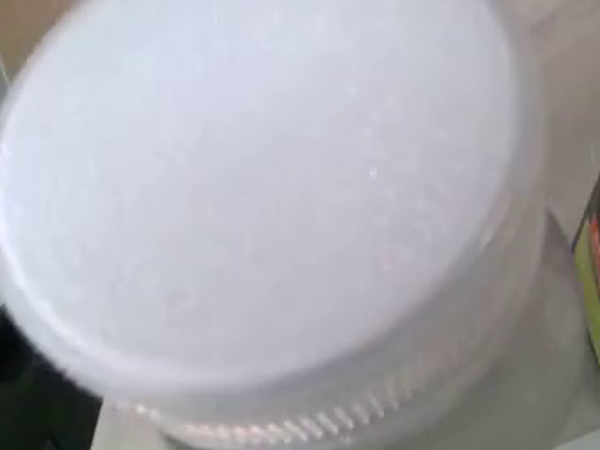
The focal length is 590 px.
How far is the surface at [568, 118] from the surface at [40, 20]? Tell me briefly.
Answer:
Between the surface at [568, 118] and the surface at [40, 20], the distance is 303 millimetres.
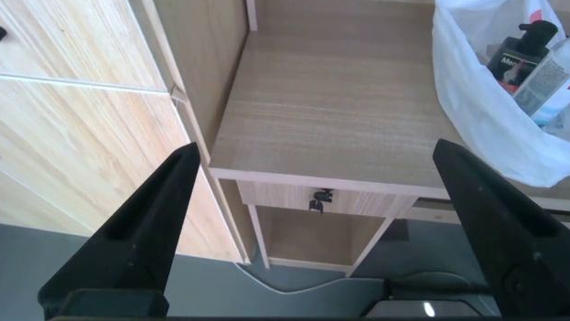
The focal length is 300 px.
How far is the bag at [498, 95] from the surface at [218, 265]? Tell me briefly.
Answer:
Between the bag at [498, 95] and the surface at [218, 265], the distance is 947 millimetres.
